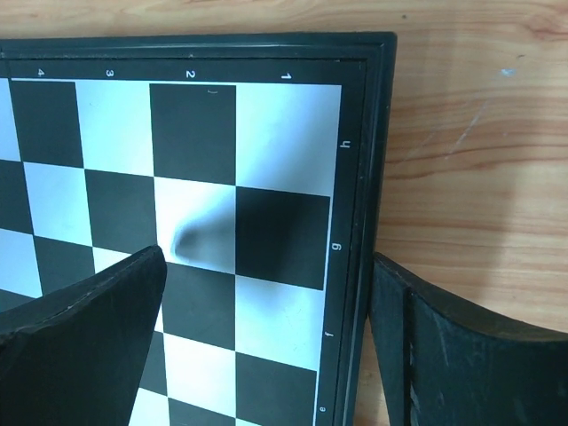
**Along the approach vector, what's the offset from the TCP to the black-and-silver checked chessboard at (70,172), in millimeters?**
41 mm in the pointing direction.

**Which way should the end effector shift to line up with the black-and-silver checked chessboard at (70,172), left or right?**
Left, judging by the image.

